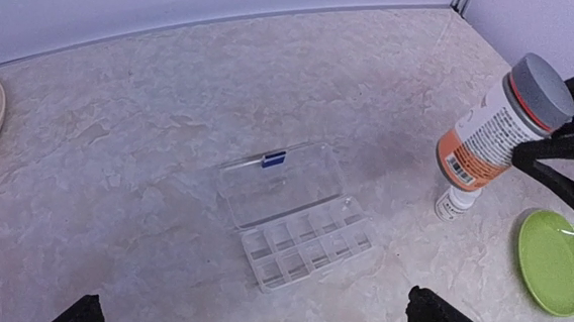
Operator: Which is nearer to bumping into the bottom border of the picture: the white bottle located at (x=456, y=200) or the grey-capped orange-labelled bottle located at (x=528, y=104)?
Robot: The white bottle.
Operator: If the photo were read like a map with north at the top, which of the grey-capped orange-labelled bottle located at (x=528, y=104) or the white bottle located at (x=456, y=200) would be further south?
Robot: The white bottle.
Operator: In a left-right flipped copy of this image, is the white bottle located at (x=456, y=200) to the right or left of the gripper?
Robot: Left.
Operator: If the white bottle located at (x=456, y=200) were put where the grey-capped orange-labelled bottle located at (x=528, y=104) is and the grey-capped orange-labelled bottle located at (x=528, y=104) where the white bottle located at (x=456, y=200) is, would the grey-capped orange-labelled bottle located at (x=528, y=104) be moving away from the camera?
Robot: Yes.
